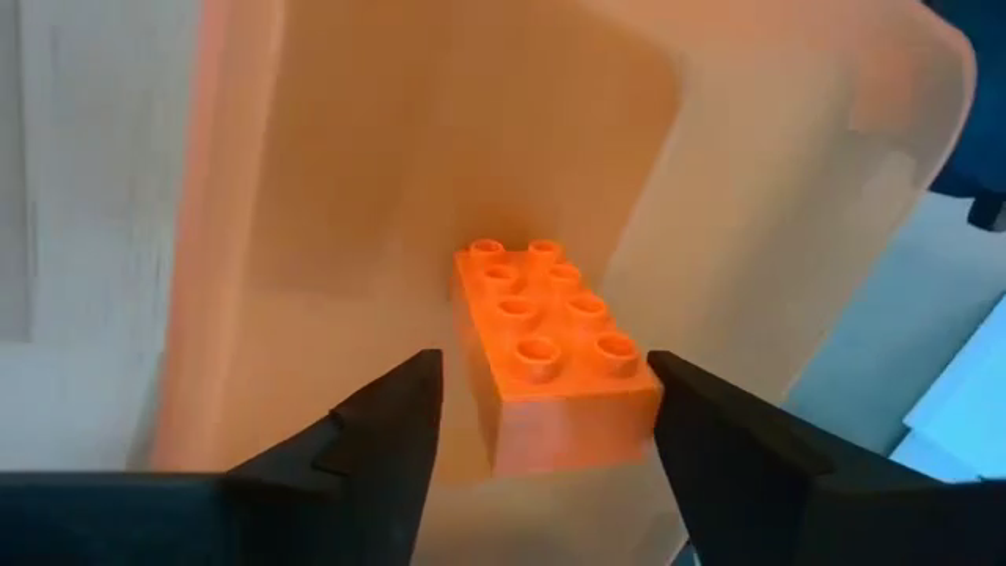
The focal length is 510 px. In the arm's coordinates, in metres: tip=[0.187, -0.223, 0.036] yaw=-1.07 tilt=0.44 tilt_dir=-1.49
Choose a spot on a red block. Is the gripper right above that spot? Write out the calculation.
Red block: pixel (549, 354)
Spot straight below the gripper: (553, 376)
Error right in the picture ≈ -0.005 m
Error up in the picture ≈ 0.013 m
Picture right, in the arm's axes = (cos(yaw), sin(yaw)) = (cos(-1.07), sin(-1.07)) = (0.480, -0.877)
Picture up, in the arm's axes = (-sin(yaw), cos(yaw)) = (0.877, 0.480)
Move = error right × picture right + error up × picture up = -0.005 × (0.480, -0.877) + 0.013 × (0.877, 0.480) = (0.009, 0.011) m
Target = tip + move = (0.187, -0.223) + (0.009, 0.011) = (0.196, -0.212) m
Length of the move = √(0.009² + 0.011²) = 0.014 m
Lined up (within 0.02 m)? 0.014 < 0.02, so yes
